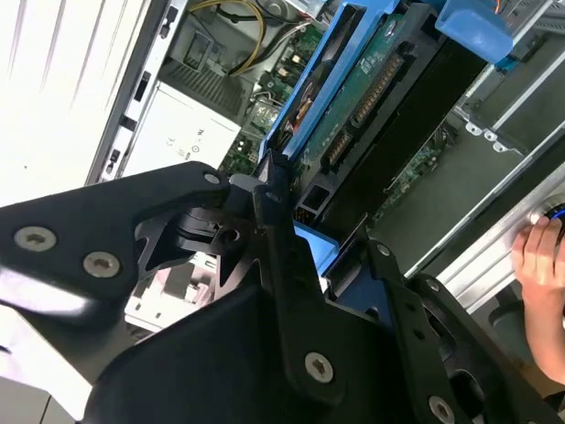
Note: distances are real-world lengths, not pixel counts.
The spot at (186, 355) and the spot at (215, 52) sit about 17 inches from each other.
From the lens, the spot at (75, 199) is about 3 inches away.
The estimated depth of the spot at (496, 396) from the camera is 3 inches.
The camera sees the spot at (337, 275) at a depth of 5 inches.
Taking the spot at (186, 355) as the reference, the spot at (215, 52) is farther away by 14 inches.
